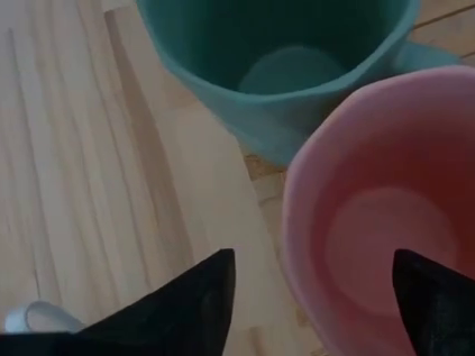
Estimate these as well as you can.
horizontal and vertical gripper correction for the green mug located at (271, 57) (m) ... 0.020 left, 0.064 up
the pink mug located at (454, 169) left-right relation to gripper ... right
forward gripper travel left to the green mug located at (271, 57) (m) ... 0.129
